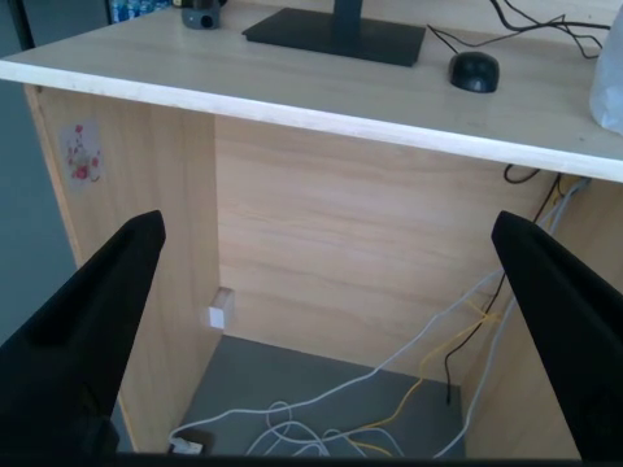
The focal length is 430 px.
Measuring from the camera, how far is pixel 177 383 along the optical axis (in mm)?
977

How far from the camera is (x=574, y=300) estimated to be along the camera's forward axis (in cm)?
9.4

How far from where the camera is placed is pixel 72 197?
0.517 metres

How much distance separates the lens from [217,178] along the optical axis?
94.5 cm

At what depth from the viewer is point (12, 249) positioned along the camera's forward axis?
1.498 meters

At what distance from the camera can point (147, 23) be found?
0.567 m

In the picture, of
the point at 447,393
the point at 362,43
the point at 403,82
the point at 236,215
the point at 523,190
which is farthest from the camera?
the point at 447,393

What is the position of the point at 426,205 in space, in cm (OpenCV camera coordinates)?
(24.1, -5.8, 91.3)

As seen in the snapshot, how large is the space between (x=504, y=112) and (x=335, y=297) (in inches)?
29.52

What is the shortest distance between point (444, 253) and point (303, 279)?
35.3 centimetres

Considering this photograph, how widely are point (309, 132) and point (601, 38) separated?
0.519m

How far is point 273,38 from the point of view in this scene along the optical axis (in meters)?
0.540

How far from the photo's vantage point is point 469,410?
1.093m

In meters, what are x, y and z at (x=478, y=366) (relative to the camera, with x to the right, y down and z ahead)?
(0.428, 0.347, 1.097)

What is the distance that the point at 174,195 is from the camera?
2.531ft

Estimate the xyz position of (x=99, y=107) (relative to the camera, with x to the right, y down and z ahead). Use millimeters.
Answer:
(-271, -160, 522)

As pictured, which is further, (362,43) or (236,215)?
(236,215)

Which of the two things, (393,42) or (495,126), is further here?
(393,42)

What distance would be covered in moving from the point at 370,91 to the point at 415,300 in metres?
0.734

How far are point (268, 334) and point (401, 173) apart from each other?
627 mm

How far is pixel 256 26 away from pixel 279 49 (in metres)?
0.084

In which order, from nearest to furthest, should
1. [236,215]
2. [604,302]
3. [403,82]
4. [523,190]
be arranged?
[604,302] → [403,82] → [523,190] → [236,215]

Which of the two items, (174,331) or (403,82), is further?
(174,331)
